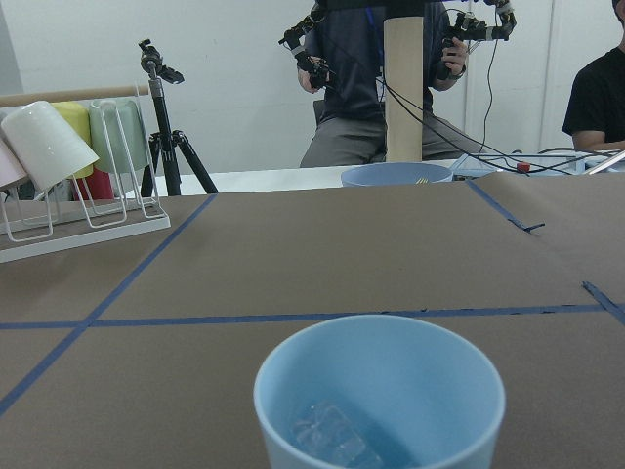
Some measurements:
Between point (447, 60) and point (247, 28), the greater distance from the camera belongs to point (247, 28).
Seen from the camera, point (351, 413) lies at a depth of 0.18 meters.
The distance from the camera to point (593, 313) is 0.33 meters.
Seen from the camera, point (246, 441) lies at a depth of 0.24 meters.
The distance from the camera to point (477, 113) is 2.55 meters.
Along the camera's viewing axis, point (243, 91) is 2.52 meters out.
